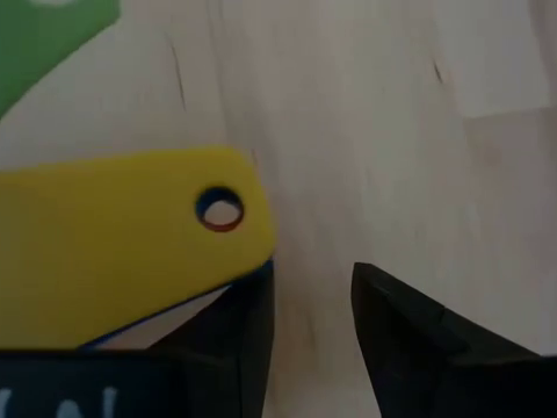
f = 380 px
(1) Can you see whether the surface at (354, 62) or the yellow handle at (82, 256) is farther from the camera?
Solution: The surface at (354, 62) is farther.
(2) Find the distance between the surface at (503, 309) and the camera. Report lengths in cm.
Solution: Estimated at 13.2 cm.
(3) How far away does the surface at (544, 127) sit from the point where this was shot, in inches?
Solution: That's 5.7 in.
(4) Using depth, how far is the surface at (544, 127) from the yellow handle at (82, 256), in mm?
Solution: Around 164 mm.
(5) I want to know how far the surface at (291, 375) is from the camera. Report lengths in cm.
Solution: 12.3 cm or so.
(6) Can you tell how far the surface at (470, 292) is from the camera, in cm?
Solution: Roughly 13.2 cm.
